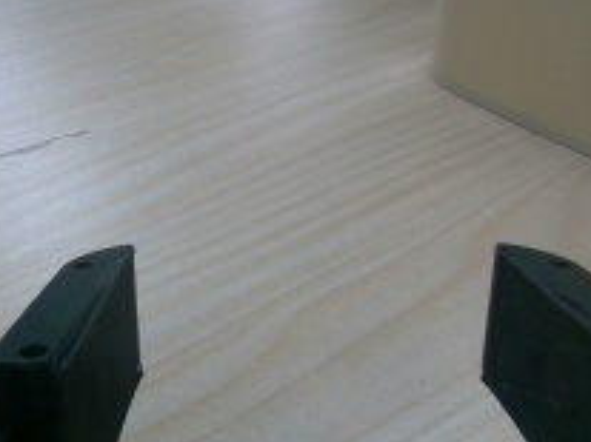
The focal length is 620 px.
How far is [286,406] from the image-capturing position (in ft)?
0.456

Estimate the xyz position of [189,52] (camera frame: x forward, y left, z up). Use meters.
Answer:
(0.284, 0.049, 0.077)

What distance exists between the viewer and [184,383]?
14.4cm

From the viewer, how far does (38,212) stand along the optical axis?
0.640ft

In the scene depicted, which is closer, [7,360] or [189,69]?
[7,360]

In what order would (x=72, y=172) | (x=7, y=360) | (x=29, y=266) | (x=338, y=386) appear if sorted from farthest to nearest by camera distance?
(x=72, y=172) → (x=29, y=266) → (x=338, y=386) → (x=7, y=360)

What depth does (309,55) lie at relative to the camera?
11.00 inches

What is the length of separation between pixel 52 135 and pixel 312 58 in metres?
0.117

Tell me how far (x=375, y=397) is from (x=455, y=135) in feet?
0.385

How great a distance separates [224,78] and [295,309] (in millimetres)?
136

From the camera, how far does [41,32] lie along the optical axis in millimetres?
309

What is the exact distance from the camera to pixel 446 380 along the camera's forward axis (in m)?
0.145

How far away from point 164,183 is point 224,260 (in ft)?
0.147

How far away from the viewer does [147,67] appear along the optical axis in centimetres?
27.5

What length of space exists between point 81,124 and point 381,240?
12.9 cm

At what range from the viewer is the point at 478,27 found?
0.735 ft

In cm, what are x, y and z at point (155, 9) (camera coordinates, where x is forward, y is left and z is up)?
(32.7, 7.4, 11.1)

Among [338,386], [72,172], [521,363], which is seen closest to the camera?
[521,363]

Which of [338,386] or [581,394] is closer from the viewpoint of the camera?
[581,394]

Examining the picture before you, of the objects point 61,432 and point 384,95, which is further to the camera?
point 384,95

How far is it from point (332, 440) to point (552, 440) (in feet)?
0.194

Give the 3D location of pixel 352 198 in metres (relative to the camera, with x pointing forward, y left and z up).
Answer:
(0.198, -0.018, 0.007)

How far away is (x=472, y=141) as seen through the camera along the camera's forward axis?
0.224 metres
